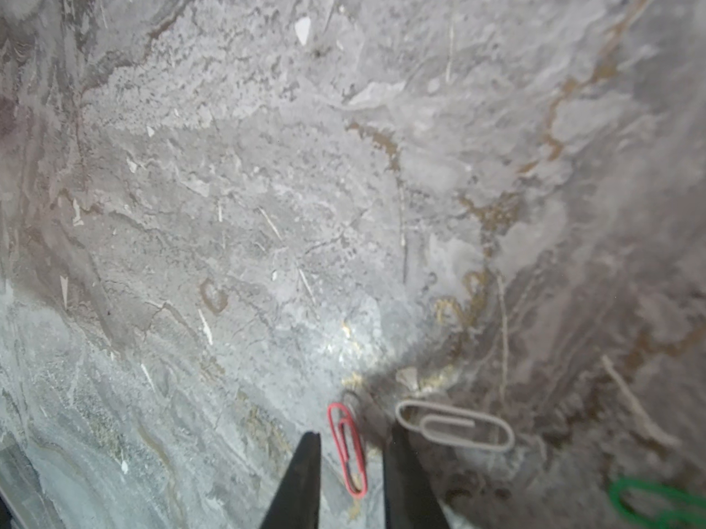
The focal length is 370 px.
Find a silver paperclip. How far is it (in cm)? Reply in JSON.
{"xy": [452, 417], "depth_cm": 8.7}
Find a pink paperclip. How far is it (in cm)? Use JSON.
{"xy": [346, 424], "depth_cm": 10.7}
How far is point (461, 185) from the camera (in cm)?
7.9
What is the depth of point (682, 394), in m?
0.064
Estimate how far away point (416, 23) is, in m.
0.080
